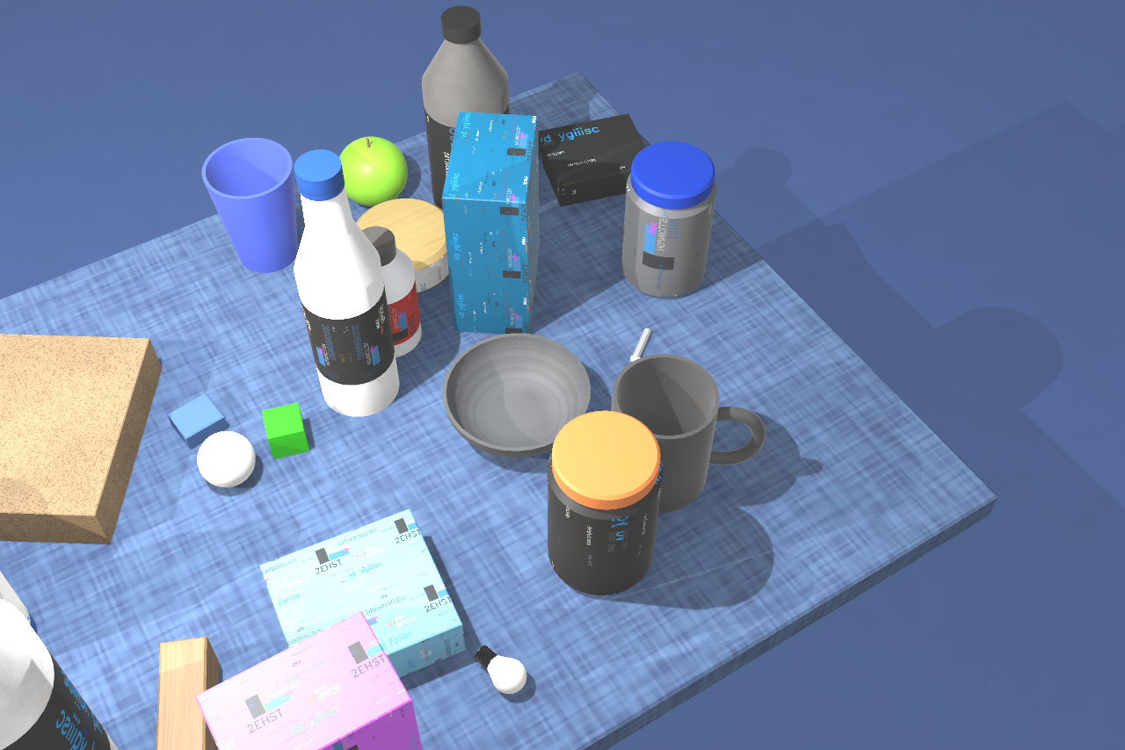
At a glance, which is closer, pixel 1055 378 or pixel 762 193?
pixel 1055 378

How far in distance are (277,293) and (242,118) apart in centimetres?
116.1

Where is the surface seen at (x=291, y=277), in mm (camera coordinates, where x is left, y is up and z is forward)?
(227, 81, 1055)

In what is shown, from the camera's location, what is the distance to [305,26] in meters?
2.261

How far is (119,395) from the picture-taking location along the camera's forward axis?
0.929 metres

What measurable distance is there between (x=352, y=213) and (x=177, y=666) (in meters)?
0.450

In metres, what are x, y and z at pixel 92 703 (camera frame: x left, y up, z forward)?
(0.307, -0.215, 0.823)

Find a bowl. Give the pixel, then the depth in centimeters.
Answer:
(515,393), 97.7 centimeters

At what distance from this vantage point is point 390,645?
80.8 centimetres

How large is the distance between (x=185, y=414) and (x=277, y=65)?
1386mm

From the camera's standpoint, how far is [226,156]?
1.019 meters

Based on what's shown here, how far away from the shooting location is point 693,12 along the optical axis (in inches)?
90.33

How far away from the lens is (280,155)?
101.7 centimetres

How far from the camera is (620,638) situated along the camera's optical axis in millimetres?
854

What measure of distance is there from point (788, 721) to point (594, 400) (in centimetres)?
66.2

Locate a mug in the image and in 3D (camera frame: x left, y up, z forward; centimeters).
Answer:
(680, 409), at (-8.7, -2.6, 92.7)

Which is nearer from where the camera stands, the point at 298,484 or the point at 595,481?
the point at 595,481

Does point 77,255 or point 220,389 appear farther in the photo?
point 77,255

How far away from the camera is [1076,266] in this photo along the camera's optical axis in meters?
1.911
